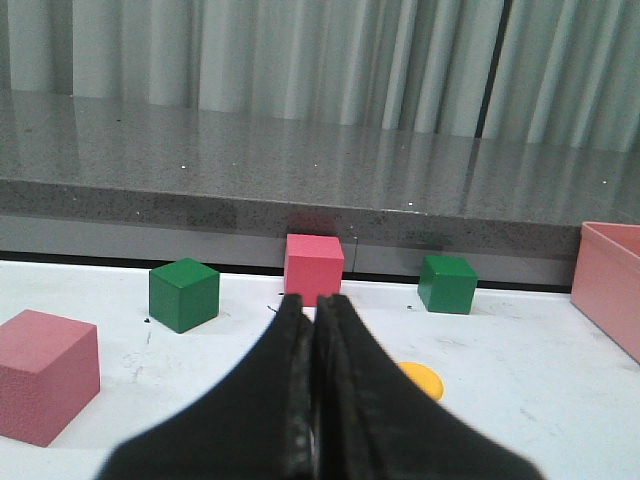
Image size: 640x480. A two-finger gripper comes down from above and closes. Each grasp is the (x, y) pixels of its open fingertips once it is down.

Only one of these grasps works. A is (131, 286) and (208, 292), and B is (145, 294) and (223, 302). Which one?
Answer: B

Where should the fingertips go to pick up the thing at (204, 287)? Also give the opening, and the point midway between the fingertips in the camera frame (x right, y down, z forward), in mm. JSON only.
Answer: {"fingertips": [[139, 308], [223, 291]], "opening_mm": 84, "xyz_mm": [-134, 80, 481]}

